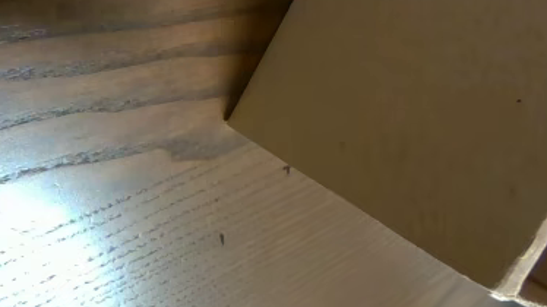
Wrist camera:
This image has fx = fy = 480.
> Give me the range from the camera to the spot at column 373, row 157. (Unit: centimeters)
About 12.0 cm
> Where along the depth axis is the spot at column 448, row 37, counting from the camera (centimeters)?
About 11.4 cm
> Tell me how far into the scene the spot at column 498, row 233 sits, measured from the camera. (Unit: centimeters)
About 9.9 cm
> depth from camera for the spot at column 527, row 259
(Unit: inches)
About 3.9 in
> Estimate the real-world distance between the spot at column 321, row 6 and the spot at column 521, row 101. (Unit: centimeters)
About 6.8 cm
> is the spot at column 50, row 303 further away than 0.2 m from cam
No
